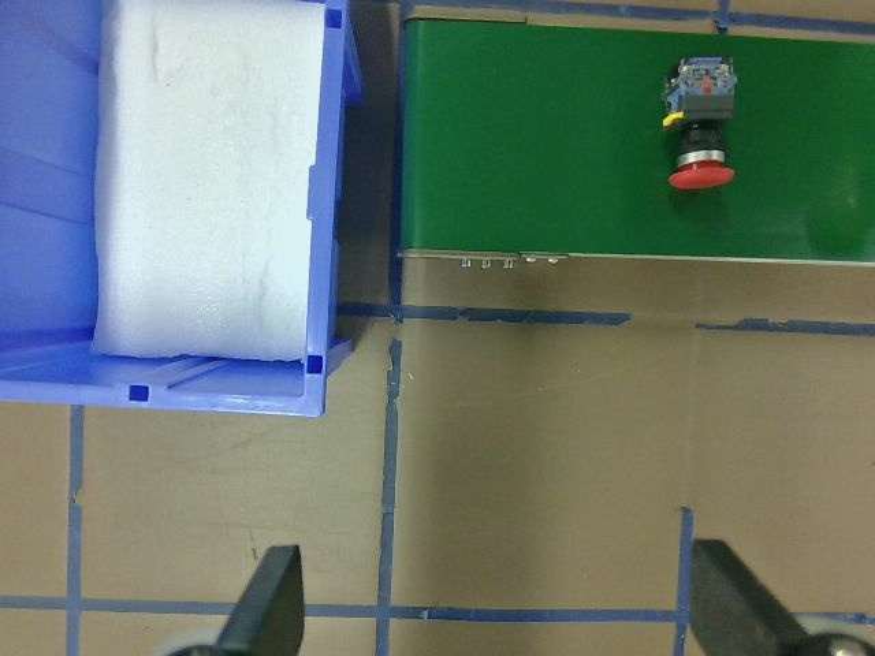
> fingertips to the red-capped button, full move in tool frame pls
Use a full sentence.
For the jaws to reach the red-capped button, they need to travel 0.152 m right, 0.128 m up and 0.256 m forward.
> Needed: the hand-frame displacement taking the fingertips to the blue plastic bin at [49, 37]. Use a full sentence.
The arm brings its fingertips to the blue plastic bin by translating the gripper 0.256 m left, 0.211 m up and 0.252 m forward.
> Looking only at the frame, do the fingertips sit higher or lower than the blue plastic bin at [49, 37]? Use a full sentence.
The fingertips are lower in the frame.
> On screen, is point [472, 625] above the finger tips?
No.
